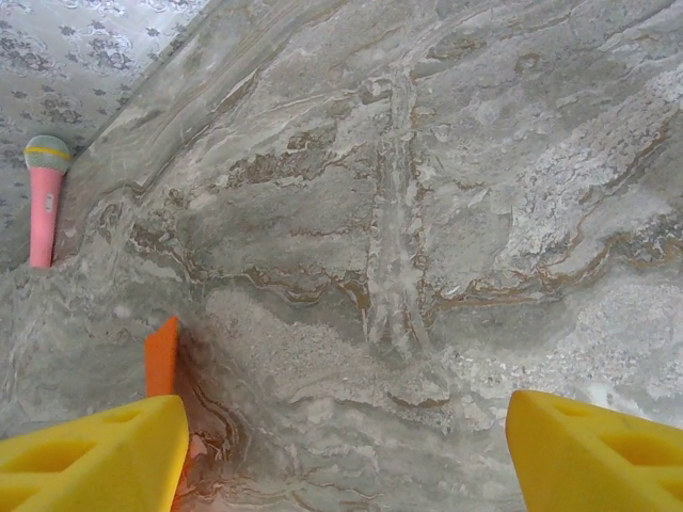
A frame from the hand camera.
point (27, 141) farther than point (429, 421) by:
12.4 inches
more distant of point (252, 398) / point (471, 203):
Point (252, 398)
line length point (27, 141) to point (471, 203):
23.9 inches
depth margin point (86, 257) over point (251, 329):
6.6 inches
point (110, 163) depth:
20.2 inches
